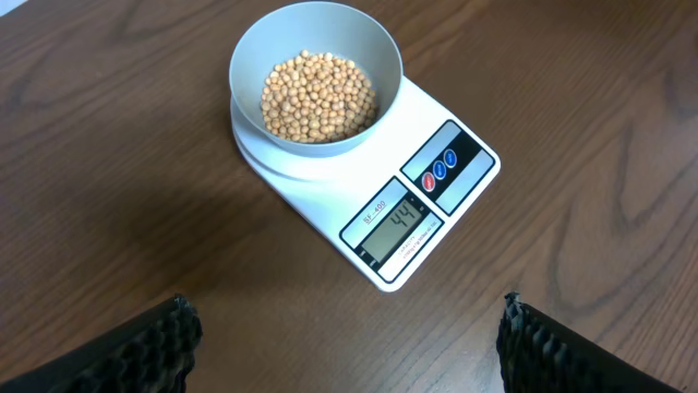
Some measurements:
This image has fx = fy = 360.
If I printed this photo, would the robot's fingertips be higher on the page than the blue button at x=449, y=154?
No
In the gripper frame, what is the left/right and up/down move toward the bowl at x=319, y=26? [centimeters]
2.6 cm left and 7.0 cm up
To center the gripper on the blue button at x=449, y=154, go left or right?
Right
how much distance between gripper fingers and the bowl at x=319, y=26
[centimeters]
25.0 cm
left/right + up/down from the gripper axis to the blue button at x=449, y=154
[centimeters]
8.3 cm right and 2.7 cm down
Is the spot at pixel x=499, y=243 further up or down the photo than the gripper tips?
Up
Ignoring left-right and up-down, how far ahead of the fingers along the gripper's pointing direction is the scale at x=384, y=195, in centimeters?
18.4 cm
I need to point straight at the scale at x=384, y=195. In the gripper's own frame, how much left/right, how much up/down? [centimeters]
2.6 cm right and 5.2 cm down
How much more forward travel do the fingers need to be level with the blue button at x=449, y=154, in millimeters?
214 mm
